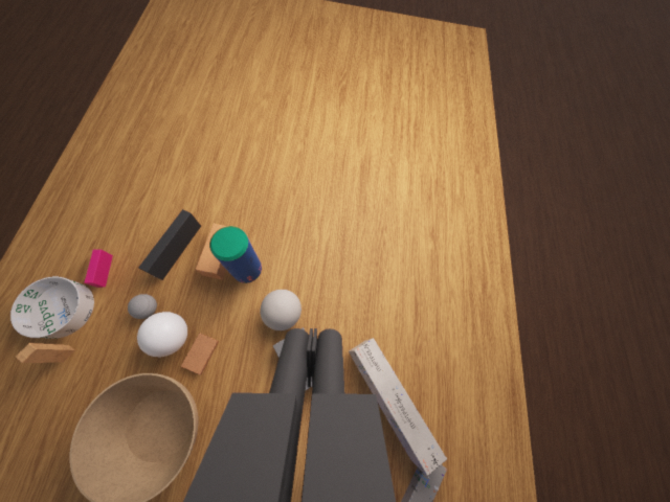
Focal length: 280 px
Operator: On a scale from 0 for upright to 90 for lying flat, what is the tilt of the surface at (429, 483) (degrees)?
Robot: 90
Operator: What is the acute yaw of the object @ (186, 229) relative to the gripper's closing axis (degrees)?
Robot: 66
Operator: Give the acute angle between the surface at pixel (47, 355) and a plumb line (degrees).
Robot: 0
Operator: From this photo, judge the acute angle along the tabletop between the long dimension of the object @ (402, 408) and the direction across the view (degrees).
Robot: 59
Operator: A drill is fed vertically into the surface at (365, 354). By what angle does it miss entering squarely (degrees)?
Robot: 0
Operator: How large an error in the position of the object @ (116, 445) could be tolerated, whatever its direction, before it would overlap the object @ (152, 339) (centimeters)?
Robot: 3
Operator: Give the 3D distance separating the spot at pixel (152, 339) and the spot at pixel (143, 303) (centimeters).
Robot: 7
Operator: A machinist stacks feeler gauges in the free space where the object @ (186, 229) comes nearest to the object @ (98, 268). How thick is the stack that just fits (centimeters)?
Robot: 8
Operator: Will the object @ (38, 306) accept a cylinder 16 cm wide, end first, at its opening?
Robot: no
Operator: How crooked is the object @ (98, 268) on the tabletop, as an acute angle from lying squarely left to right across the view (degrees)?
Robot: 87
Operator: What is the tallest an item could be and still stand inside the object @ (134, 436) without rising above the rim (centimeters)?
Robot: 7
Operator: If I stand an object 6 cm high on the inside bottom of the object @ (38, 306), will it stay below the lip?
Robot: no
